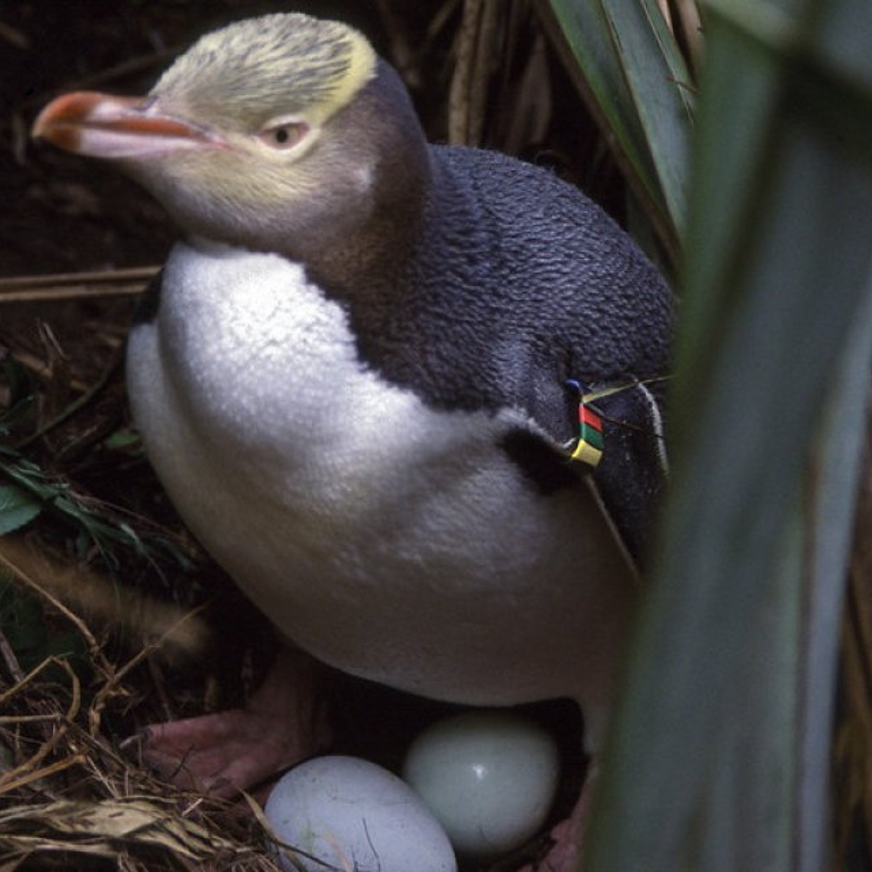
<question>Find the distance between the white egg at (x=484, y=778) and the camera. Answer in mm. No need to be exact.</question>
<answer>Approx. 1129 millimeters</answer>
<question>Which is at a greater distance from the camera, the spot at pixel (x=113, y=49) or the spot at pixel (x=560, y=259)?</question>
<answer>The spot at pixel (x=113, y=49)</answer>
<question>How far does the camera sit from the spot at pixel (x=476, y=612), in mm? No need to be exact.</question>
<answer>Approx. 1060 millimeters</answer>
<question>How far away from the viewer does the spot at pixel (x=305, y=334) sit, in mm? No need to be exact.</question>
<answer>Approx. 982 millimeters</answer>
